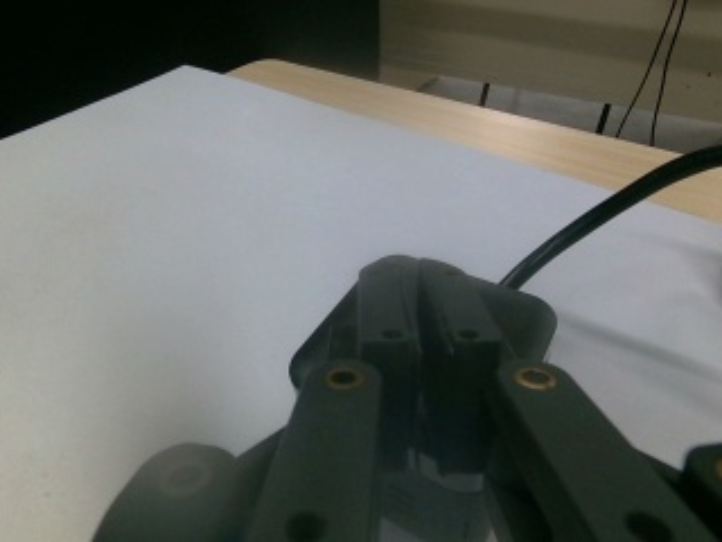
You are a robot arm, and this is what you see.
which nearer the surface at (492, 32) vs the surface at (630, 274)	the surface at (630, 274)
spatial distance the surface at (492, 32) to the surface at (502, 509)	57.6 inches
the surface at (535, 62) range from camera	50.9 inches
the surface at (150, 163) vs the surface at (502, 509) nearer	the surface at (502, 509)
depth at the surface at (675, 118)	46.2 inches
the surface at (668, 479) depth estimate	2.4 inches
